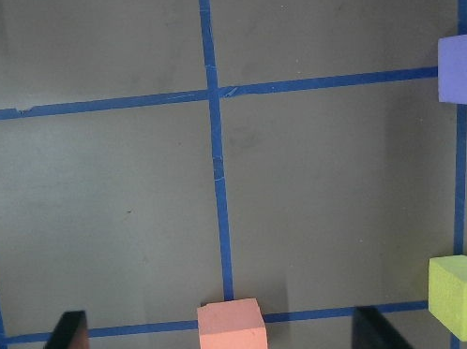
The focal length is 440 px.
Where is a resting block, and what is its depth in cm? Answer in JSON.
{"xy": [233, 344], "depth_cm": 39.9}
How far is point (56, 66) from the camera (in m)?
0.412
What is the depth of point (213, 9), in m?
0.402
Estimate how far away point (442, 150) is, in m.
0.425
